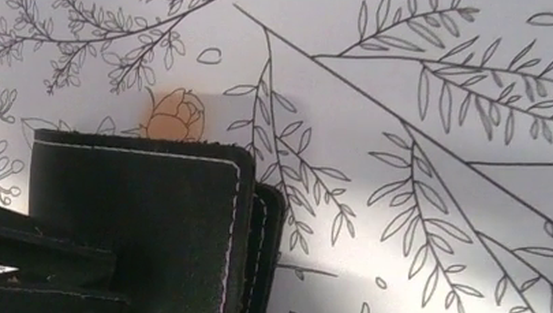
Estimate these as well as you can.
Q1. Distance of the surface at [44, 74] from the lens, in centimeters? No need to be exact. Answer in JSON.
A1. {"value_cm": 17}

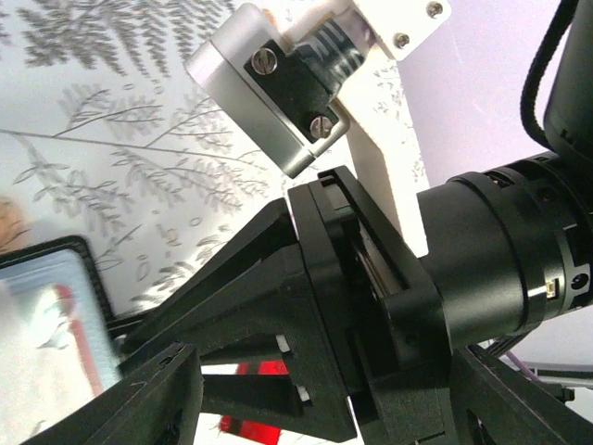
Q2. Distance of the surface at [142, 335] from the lens, in centimeters? No need to be exact. Answer in JSON.
A2. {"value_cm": 15}

